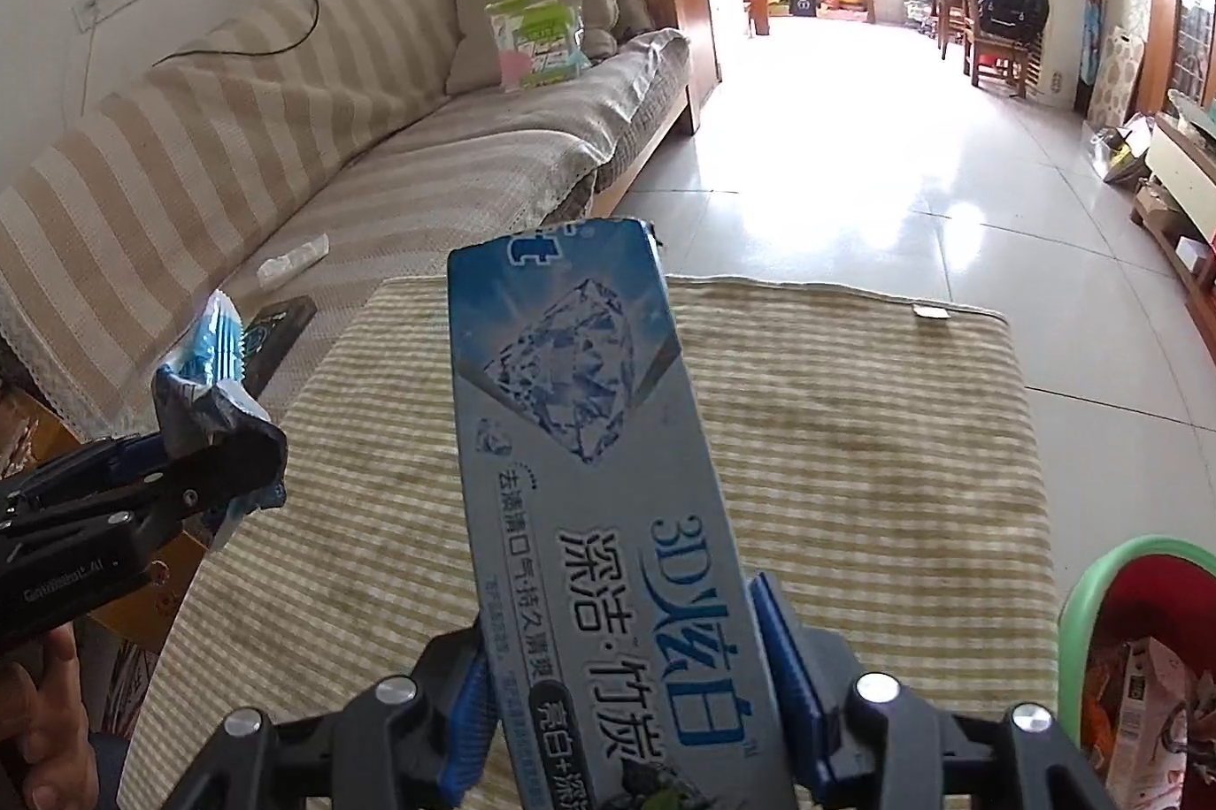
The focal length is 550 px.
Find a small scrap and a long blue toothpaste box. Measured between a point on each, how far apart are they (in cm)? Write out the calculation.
Small scrap: pixel (934, 314), depth: about 32.8 cm
Long blue toothpaste box: pixel (606, 548), depth: about 9.1 cm
Gap in the image plane: about 23.6 cm
Depth gap = 32.8 - 9.1 = 23.7 cm
Distance = sqrt(gap in the image plane^2 + depth gap^2) = sqrt(23.6^2 + 23.7^2) = 33.4 cm
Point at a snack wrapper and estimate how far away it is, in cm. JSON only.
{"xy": [217, 398], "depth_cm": 11.6}
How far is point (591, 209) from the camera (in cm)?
91.4
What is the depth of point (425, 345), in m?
0.40
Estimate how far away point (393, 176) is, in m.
0.84
